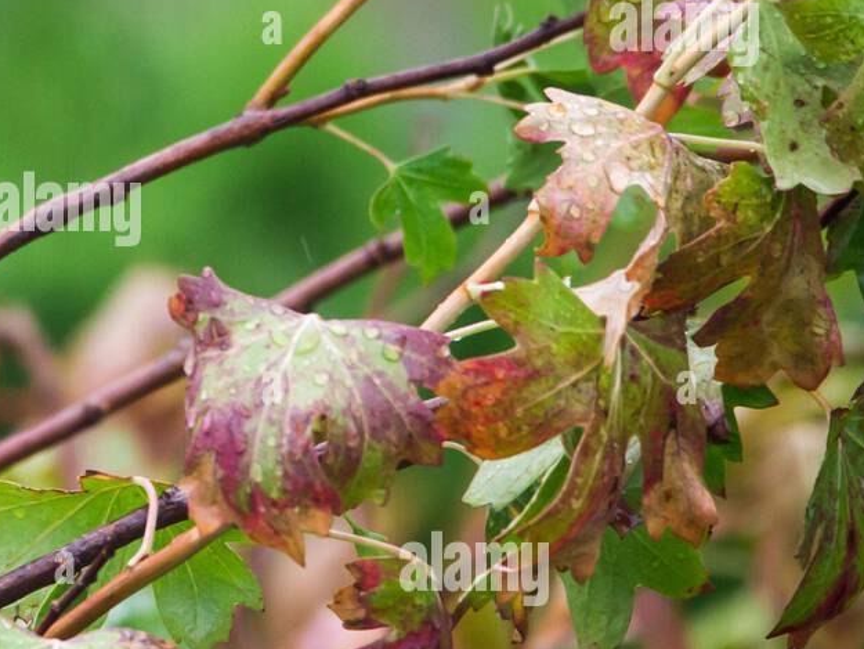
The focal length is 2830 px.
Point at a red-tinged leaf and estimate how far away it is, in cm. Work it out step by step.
Position in the image: (588, 403)
Endpoints: (491, 292), (696, 540)
Span in the image = √((696 − 491)² + (540 − 292)²) = 322 px
True span ≈ 6.8 cm
Distance from the camera = focal length × true span ÷ span in the image = 2830 × 6.8 ÷ 322 = 59.8 cm
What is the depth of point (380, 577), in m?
0.621
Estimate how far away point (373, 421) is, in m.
0.603
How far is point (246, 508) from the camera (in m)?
0.598
